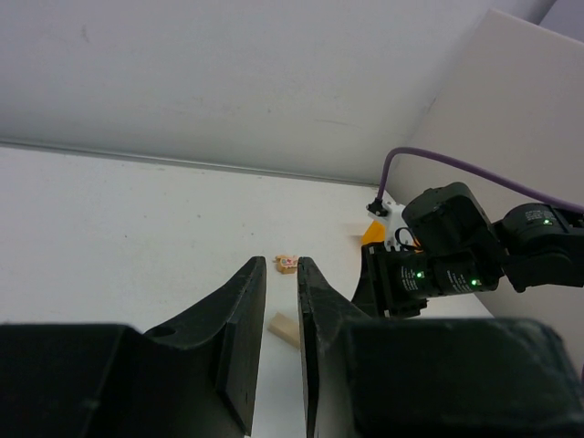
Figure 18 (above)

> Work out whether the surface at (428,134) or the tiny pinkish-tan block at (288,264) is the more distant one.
The surface at (428,134)
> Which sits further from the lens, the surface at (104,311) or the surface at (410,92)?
The surface at (410,92)
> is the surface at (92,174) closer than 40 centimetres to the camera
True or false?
False
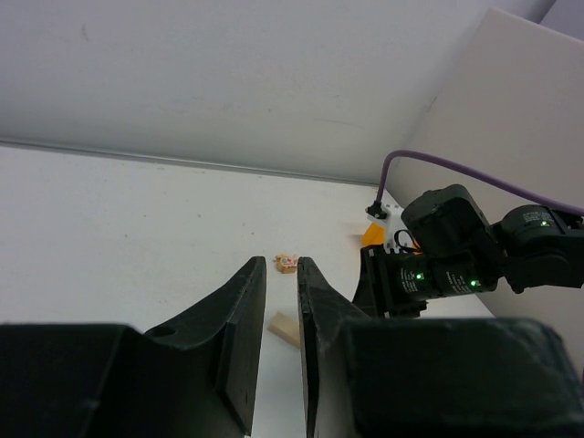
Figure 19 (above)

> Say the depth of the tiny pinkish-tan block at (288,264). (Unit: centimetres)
64.2 centimetres
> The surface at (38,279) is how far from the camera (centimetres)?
45.4 centimetres
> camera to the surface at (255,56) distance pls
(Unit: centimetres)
73.0 centimetres
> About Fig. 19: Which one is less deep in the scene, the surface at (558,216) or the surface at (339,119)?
The surface at (558,216)
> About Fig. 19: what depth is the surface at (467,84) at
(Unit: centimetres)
90.9 centimetres
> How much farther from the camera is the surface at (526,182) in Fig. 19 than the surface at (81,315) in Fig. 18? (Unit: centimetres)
34.6 centimetres
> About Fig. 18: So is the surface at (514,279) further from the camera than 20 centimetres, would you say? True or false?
True
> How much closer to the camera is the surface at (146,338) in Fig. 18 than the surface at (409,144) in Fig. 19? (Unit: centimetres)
103.3 centimetres
